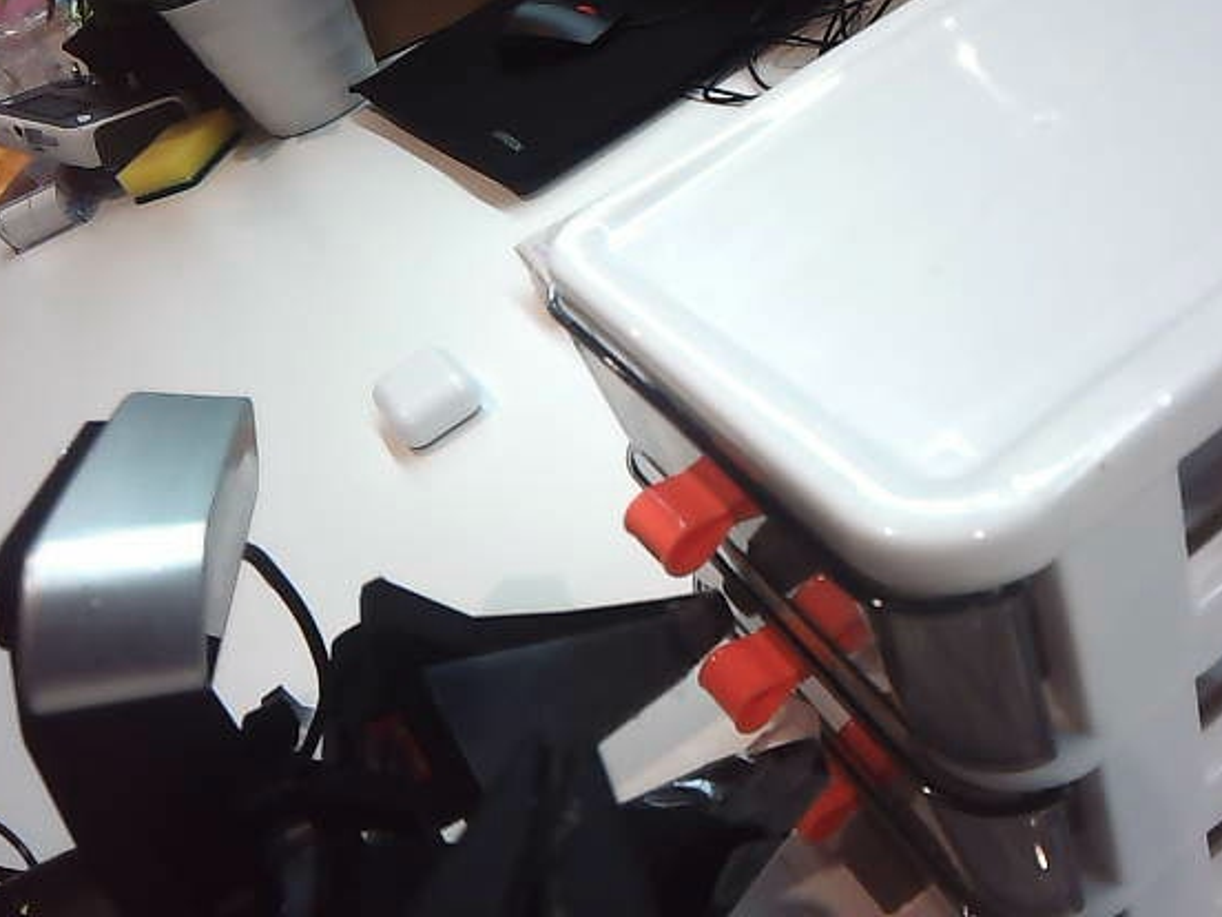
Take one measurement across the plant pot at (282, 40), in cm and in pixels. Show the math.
True size ~ 13.1 cm
Opposite edges: (222, 78), (354, 11)
Apparent size = sqrt((354 - 222)**2 + (78 - 11)**2) = 148 px
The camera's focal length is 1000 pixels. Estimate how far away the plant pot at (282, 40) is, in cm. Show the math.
Distance from the camera = focal length * true size / apparent size = 1000 * 13.1 / 148 = 88.5 cm
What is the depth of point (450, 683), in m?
0.223
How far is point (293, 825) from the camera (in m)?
0.190
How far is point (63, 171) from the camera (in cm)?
98.7
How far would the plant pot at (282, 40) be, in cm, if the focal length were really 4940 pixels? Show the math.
Distance from the camera = focal length * true size / apparent size = 4940 * 13.1 / 148 = 437.3 cm
